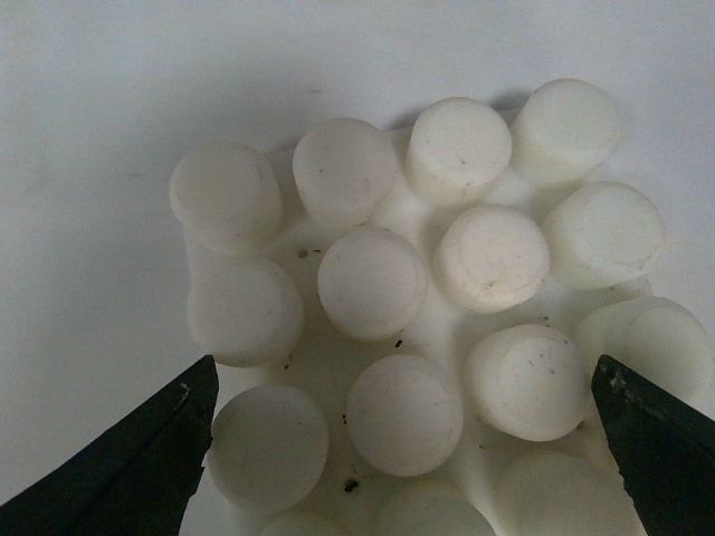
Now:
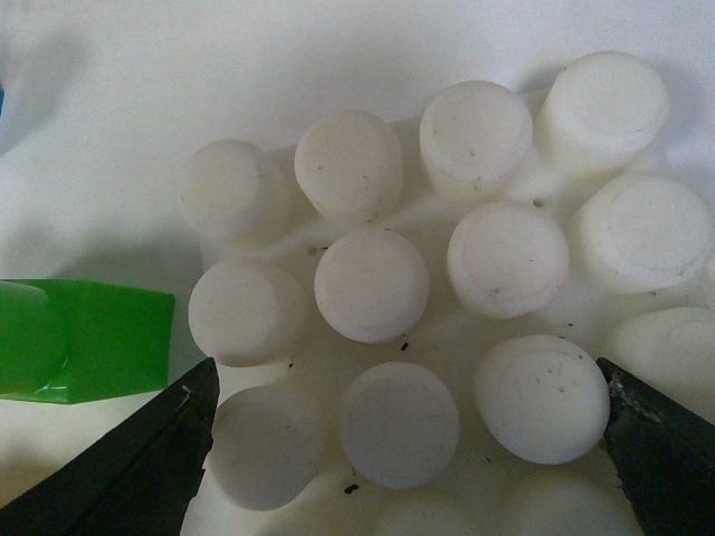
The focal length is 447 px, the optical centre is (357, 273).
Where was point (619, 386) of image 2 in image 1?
on the gripper
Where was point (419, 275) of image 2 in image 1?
moved
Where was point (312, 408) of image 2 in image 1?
moved
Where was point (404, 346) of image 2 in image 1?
moved
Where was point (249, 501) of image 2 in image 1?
moved
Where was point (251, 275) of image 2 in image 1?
moved
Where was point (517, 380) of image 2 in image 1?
moved
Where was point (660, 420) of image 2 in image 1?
on the gripper
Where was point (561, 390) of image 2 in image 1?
moved
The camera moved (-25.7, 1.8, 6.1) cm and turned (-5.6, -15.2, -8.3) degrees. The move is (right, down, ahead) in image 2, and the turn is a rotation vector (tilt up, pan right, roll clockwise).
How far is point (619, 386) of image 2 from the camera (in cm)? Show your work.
Same point in image 1: it moves with the camera, so can't triangulate
Depth by eye ≈ 8.9 cm
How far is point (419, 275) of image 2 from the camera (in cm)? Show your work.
Same point in image 1: it moved, so can't triangulate
Depth by eye ≈ 9.7 cm
